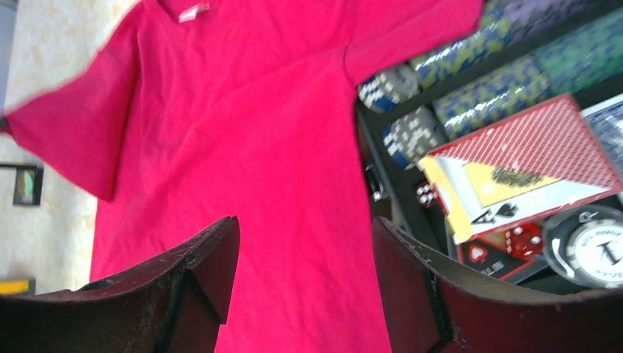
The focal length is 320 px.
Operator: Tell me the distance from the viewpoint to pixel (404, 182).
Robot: 24.9 cm
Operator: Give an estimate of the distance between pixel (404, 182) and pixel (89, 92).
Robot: 44.9 cm
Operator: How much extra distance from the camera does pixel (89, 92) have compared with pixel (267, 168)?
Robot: 8.5 cm
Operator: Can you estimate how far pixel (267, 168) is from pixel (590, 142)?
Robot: 27.5 cm
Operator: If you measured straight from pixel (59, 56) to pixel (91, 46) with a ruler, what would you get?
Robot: 9.5 cm
